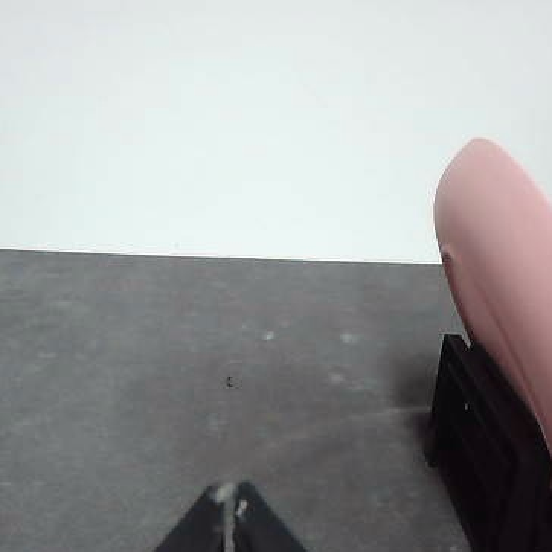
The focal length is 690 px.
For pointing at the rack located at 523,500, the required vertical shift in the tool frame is down.
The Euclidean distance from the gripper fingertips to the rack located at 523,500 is 20.0 centimeters.
